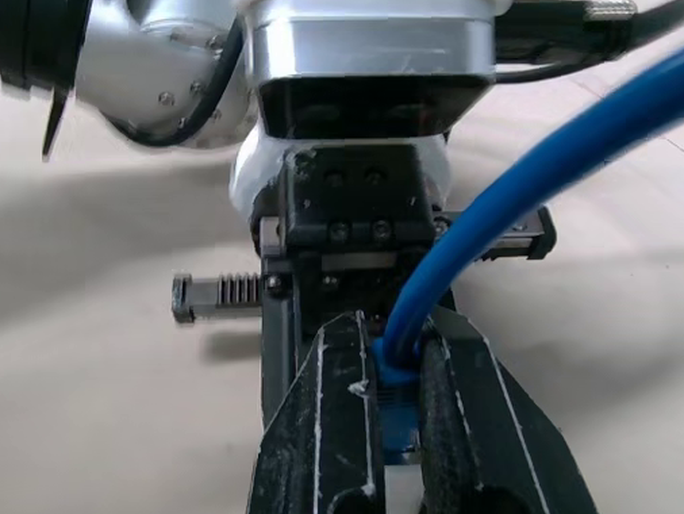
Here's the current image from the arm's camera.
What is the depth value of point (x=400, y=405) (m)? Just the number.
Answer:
0.087
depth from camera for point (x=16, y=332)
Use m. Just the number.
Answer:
0.160
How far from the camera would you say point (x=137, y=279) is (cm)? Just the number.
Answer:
17.6
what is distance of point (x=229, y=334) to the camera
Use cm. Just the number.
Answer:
15.7
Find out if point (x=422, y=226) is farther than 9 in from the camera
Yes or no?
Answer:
No.
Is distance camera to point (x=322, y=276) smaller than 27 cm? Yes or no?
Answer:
Yes.
